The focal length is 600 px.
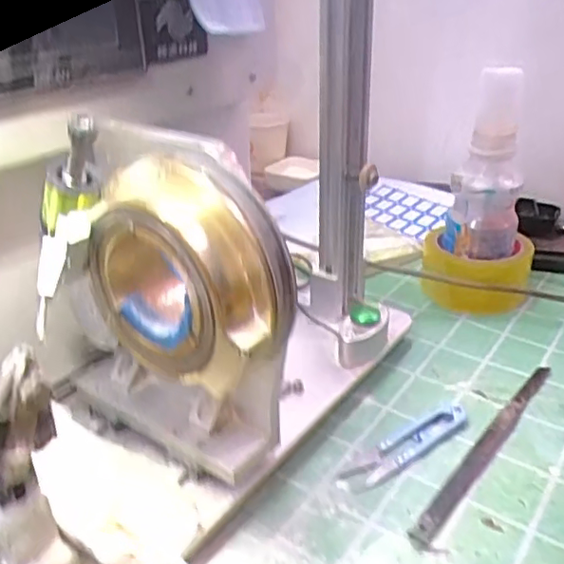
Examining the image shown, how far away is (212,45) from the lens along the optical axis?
420mm

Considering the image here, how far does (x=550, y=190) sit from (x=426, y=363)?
326mm

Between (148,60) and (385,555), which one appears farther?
(148,60)

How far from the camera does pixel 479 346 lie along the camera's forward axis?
50.3cm

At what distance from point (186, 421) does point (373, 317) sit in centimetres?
16.2

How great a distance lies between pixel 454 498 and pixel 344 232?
0.717 ft

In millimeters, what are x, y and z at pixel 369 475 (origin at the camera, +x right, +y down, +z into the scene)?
(55, 122, 380)

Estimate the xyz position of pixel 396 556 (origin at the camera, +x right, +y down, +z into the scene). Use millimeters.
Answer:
(63, 150, 330)

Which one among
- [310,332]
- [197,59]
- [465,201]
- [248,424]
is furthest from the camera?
[465,201]

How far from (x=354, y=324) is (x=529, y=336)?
17.3 cm

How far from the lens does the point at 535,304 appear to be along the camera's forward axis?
21.32 inches

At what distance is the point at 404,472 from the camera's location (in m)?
0.382

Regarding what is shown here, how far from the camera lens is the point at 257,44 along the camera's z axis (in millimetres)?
458

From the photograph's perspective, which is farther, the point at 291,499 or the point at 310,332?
the point at 310,332

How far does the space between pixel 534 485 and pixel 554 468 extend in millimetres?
21

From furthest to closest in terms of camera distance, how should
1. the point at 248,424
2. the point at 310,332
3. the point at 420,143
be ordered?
the point at 420,143
the point at 310,332
the point at 248,424

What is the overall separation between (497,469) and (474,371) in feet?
0.346

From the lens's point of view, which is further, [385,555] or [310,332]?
[310,332]

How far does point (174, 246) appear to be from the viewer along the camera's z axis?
0.881 feet

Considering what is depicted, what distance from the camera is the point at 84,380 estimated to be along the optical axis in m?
0.410

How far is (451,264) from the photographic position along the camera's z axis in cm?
53.8

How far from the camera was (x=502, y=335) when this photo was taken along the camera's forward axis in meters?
0.511

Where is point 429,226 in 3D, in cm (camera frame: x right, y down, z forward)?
(16.5, -6.2, 67.5)
